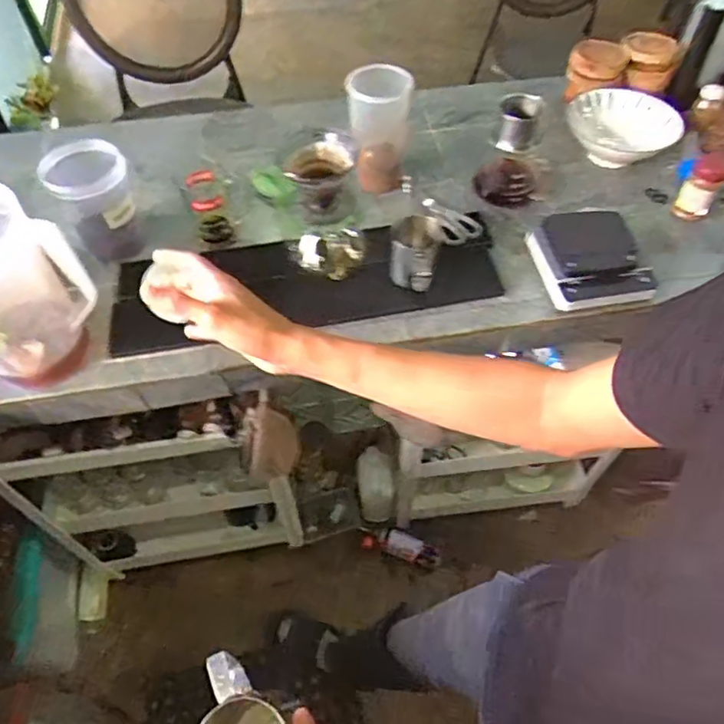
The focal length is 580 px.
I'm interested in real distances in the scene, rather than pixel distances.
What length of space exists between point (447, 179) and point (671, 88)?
51.7cm

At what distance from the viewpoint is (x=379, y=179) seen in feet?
3.37

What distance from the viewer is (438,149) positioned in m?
1.09

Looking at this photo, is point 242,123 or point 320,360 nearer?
point 320,360

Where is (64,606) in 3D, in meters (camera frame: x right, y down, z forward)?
(-0.688, 0.565, 1.351)

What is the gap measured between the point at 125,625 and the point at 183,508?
0.45m

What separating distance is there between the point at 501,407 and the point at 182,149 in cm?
82.3

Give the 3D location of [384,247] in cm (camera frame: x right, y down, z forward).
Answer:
(3.5, -17.9, 91.3)

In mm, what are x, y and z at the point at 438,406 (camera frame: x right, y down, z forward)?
(72, 42, 550)

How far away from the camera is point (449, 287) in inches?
34.85

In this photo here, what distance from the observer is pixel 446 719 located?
1.33 m

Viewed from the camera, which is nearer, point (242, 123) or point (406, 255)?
point (406, 255)

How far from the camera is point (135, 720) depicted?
1313mm

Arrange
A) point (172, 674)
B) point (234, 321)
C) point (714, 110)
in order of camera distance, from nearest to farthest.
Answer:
point (234, 321)
point (714, 110)
point (172, 674)

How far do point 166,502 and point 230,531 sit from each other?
0.27 metres

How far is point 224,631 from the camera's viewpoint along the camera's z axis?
1.50 meters

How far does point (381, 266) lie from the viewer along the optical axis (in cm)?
92.9

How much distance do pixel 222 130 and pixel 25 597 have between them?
106.9cm

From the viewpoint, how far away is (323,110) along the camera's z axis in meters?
1.20

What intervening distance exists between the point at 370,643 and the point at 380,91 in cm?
119.1

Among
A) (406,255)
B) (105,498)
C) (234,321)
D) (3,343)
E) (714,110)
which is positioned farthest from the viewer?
(105,498)

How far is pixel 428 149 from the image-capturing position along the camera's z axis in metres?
1.08

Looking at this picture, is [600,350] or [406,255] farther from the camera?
[600,350]
